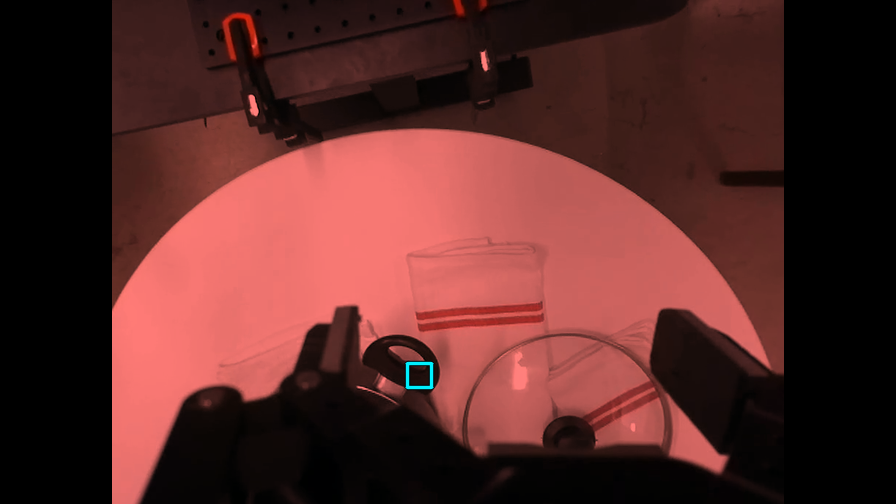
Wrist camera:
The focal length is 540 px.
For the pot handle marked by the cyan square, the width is 5.1 centimetres.
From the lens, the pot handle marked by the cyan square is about 57.0 centimetres away.
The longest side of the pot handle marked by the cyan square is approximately 8.1 centimetres.
